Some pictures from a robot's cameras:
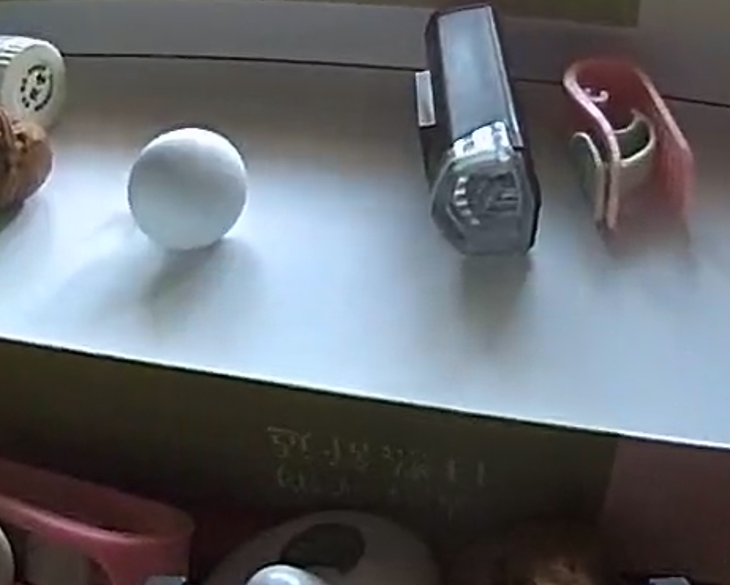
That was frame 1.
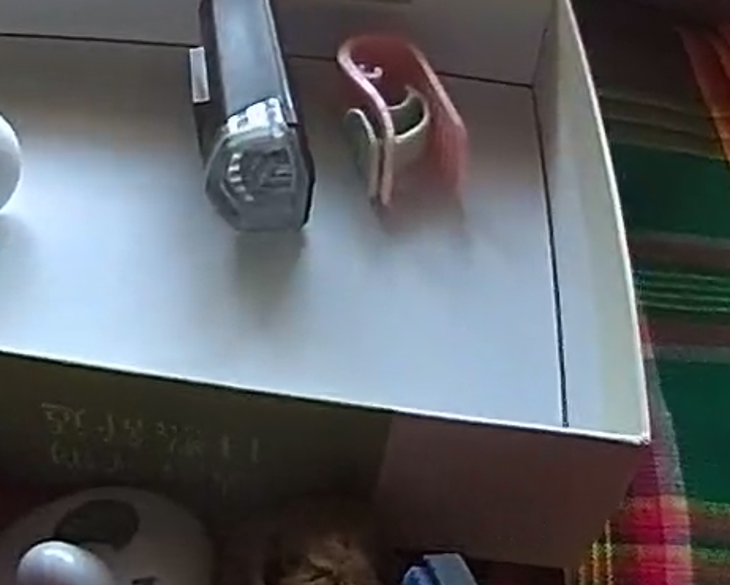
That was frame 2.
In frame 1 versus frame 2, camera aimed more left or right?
Left.

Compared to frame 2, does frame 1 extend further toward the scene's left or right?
Left.

